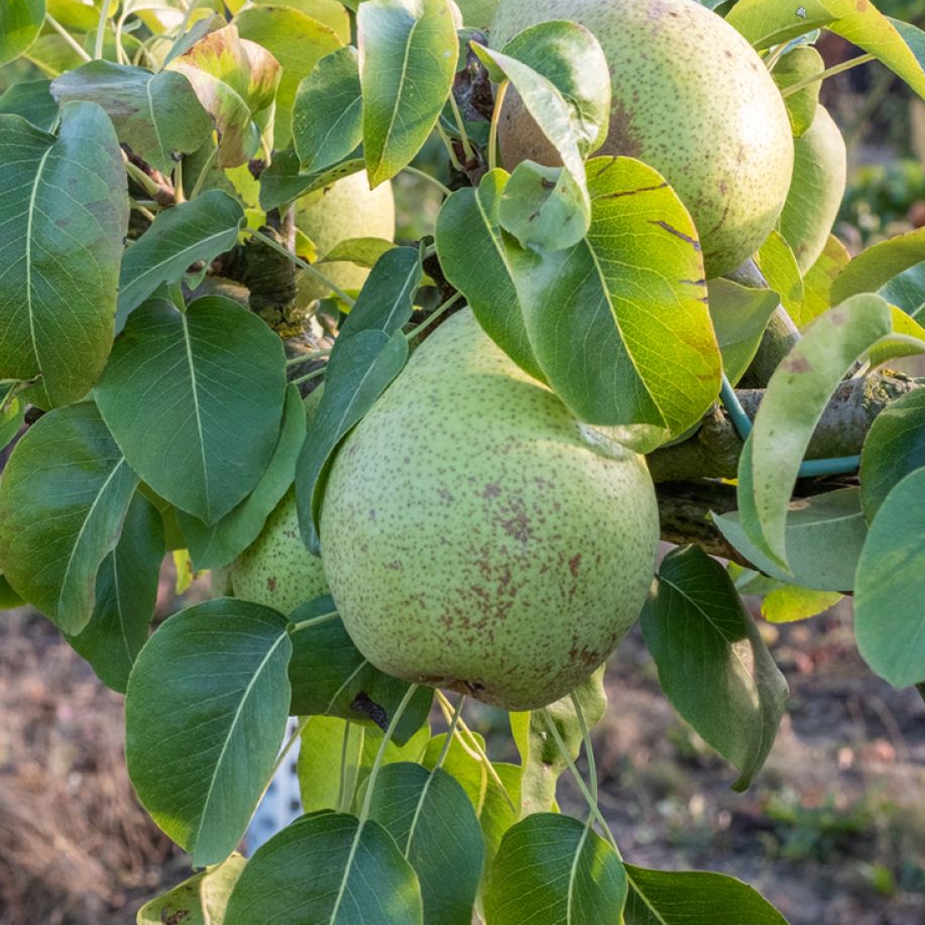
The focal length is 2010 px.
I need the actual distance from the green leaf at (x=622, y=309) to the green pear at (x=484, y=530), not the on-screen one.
0.065 m.
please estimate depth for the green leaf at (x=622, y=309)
0.504 m.
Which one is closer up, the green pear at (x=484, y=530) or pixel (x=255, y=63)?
The green pear at (x=484, y=530).
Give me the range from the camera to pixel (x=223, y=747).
0.558 m.
